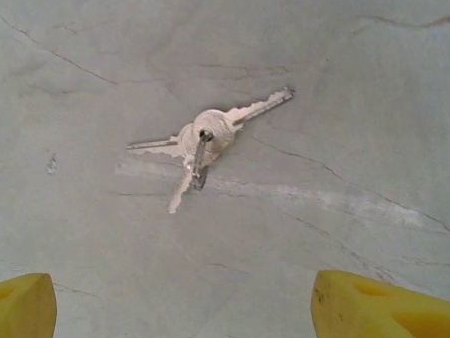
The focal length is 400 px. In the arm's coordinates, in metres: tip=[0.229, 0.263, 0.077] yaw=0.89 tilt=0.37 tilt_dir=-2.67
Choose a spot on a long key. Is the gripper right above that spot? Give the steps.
Long key: at (239, 116)
Spot straight below the gripper: (240, 183)
Offset right in the picture ≈ -0.001 m
Offset up in the picture ≈ 0.026 m
Picture right, in the arm's axes = (cos(yaw), sin(yaw)) = (cos(0.89), sin(0.89)) = (0.629, 0.777)
Picture up, in the arm's axes = (-sin(yaw), cos(yaw)) = (-0.777, 0.629)
Move = offset right * picture right + offset up * picture up = -0.001 * (0.629, 0.777) + 0.026 * (-0.777, 0.629) = (-0.021, 0.016) m
Target = tip + move = (0.229, 0.263) + (-0.021, 0.016) = (0.208, 0.279) m
Length of the move = sqrt((-0.021)^2 + 0.016^2) = 0.026 m
Lined up (within 0.02 m)? 0.026 >= 0.02, so no
